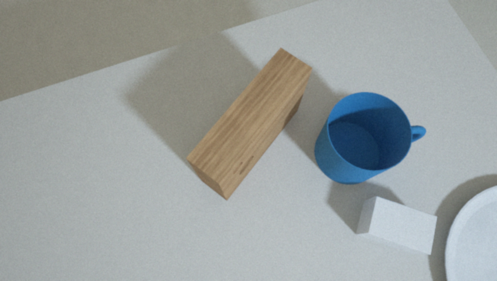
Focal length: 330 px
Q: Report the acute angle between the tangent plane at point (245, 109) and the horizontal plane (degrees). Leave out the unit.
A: 0
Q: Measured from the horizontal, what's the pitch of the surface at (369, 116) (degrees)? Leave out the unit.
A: 88
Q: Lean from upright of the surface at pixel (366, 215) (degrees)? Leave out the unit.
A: 0
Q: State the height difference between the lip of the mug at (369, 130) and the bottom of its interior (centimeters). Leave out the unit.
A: 9.2
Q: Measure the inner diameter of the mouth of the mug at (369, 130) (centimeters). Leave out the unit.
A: 9.5
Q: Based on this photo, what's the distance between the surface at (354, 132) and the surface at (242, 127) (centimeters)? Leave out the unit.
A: 20.3
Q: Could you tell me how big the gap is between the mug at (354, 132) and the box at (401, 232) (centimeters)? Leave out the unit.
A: 2.3
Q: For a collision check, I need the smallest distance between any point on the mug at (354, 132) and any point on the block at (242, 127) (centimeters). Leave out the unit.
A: 4.4
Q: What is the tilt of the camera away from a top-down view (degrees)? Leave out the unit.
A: 18
